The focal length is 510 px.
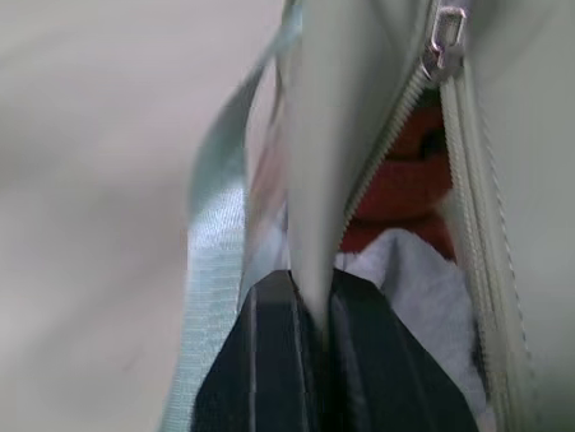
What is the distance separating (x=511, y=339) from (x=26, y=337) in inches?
8.52

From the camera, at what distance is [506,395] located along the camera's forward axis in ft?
0.265

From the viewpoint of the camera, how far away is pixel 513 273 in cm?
8.7

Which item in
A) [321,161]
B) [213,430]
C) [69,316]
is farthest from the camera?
[69,316]

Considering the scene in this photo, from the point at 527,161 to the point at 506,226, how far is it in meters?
0.015

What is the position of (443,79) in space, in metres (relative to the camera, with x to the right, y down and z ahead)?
(0.030, -0.026, 0.101)

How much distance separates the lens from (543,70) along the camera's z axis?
106 millimetres

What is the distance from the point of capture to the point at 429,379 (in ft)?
0.210

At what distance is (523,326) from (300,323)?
0.129 feet

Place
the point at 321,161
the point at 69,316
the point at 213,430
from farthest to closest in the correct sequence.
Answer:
the point at 69,316
the point at 321,161
the point at 213,430

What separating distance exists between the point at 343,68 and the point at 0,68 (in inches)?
11.18

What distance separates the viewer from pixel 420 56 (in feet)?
0.326

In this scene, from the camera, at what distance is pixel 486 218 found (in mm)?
91

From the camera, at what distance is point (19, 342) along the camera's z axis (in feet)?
0.733

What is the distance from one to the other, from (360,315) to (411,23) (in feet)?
0.196

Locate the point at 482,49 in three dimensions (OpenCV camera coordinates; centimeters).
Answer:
(3.9, -3.3, 10.5)

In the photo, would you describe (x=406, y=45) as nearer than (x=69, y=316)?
Yes

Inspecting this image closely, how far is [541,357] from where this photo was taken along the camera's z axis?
8.2 cm

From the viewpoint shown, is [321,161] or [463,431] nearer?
[463,431]

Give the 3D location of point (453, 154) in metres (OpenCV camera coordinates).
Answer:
(0.032, -0.012, 0.100)

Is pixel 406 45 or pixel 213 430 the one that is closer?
pixel 213 430

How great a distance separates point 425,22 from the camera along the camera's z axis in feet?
0.330
